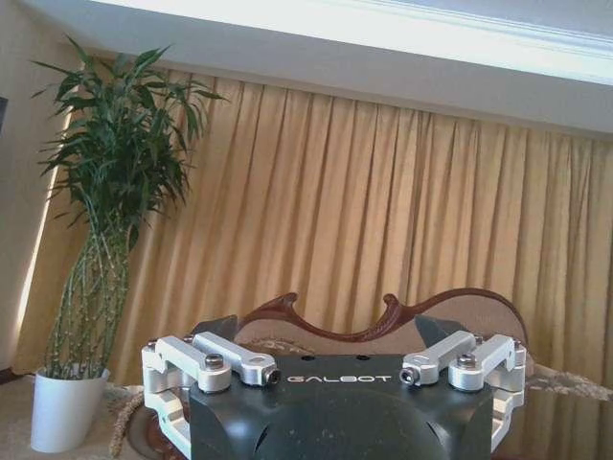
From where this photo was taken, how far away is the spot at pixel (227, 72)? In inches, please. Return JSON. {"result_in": 103.4}
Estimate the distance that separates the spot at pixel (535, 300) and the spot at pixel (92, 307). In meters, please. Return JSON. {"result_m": 2.820}
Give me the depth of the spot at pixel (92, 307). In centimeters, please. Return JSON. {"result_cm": 196.5}
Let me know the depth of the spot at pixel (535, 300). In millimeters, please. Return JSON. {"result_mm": 2638}
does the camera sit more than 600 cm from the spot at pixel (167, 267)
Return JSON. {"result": false}
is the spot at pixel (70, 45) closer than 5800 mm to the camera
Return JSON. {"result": true}
